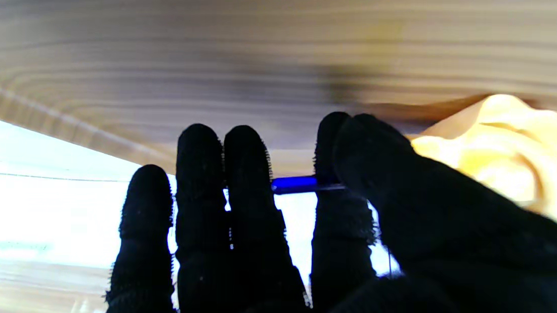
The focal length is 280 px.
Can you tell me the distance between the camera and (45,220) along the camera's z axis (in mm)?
395

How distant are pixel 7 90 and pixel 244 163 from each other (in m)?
0.111

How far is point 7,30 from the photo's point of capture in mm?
75

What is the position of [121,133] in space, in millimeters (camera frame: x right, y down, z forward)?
(-94, -14, 161)

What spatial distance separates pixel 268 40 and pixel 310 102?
0.038 meters

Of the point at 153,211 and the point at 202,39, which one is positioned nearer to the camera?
the point at 202,39

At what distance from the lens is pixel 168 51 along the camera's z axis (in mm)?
82

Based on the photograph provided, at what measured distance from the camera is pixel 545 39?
65 mm

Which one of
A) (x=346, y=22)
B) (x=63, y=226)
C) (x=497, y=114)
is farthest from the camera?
(x=63, y=226)

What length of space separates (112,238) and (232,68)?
409 mm

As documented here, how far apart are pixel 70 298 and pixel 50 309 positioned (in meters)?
0.029

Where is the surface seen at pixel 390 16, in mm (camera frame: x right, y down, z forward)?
(25, -31, 63)

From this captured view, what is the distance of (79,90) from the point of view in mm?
109

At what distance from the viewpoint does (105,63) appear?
8.9 cm

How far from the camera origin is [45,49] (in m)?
0.083

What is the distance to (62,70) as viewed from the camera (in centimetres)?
9.4

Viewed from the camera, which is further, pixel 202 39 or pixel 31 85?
pixel 31 85

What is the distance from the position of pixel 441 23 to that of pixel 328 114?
48 mm

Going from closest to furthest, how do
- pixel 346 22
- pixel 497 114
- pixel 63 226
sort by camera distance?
pixel 346 22, pixel 497 114, pixel 63 226

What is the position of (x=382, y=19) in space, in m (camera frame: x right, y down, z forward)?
(0.023, -0.031, 0.064)

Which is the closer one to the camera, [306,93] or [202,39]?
[202,39]

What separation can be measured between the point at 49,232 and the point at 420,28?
517mm

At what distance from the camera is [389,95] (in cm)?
9.6
